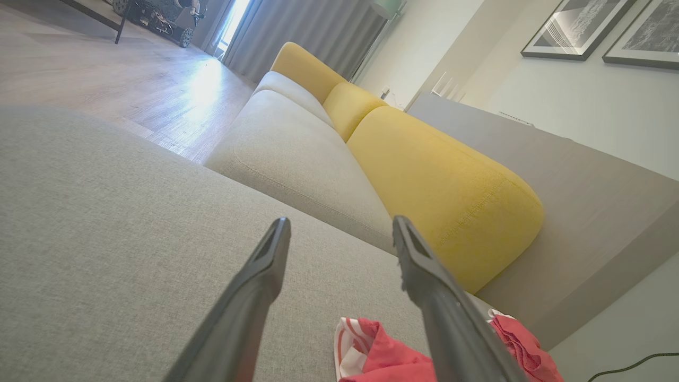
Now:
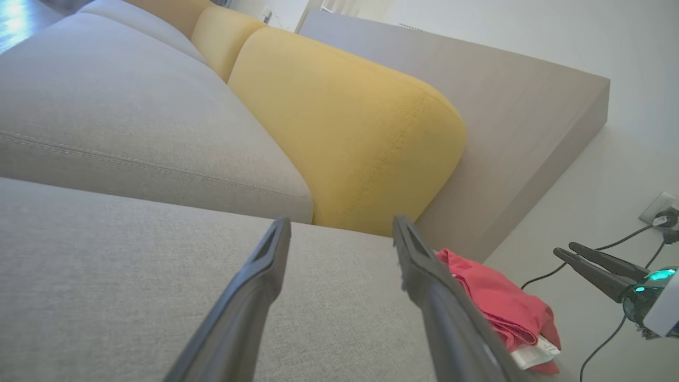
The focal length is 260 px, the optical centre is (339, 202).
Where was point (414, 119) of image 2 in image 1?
[491, 196]
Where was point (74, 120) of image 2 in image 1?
[282, 169]
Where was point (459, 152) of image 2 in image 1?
[535, 229]
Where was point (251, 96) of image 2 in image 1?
[364, 157]
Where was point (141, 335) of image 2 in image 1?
[331, 268]
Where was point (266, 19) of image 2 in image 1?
[383, 95]
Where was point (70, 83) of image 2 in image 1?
[278, 146]
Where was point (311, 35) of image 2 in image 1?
[418, 115]
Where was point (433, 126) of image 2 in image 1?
[508, 204]
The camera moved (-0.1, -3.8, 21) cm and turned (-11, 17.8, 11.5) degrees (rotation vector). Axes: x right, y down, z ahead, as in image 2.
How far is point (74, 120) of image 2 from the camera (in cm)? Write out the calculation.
Same point in image 1: (282, 169)
Lens distortion: too large to triangulate
Estimated depth ≈ 31.5 cm
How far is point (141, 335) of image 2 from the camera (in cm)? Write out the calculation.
Same point in image 1: (331, 268)
Lens distortion: too large to triangulate
Estimated depth ≈ 13.5 cm
